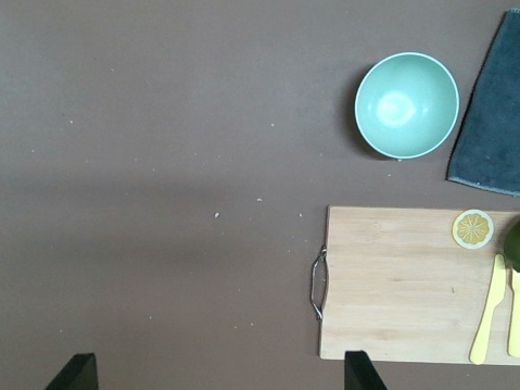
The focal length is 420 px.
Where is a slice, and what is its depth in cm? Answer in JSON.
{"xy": [472, 226], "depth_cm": 59.8}
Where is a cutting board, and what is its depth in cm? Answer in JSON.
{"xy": [405, 296], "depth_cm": 62.0}
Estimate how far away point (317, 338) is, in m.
0.646
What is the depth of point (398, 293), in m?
0.620
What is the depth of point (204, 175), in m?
0.608
